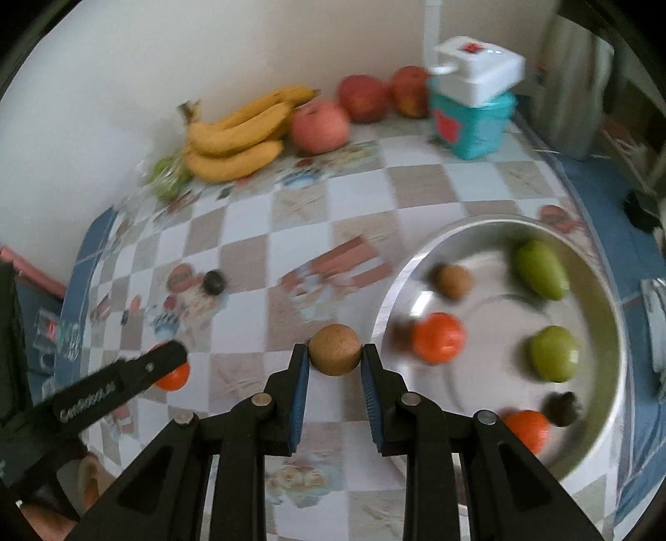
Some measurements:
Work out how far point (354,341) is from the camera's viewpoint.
Approx. 119 mm
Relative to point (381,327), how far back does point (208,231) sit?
Approx. 123 mm
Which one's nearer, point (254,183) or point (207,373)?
Point (207,373)
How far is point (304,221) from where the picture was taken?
Approx. 259 mm
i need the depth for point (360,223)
Approx. 242 mm
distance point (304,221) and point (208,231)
Approx. 135 mm
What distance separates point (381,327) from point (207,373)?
Approx. 178 mm
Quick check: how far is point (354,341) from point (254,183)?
Approx. 271 mm
